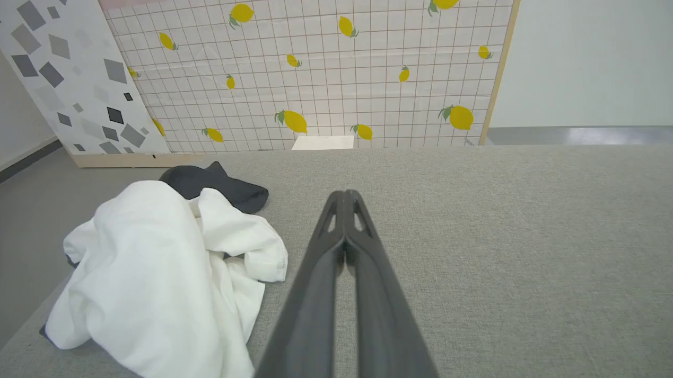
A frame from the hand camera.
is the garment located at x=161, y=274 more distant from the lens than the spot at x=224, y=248 no
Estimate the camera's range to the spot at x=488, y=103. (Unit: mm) about 845 mm
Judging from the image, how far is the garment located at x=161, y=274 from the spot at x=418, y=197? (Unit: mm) about 274 mm
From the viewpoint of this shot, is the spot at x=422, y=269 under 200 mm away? no
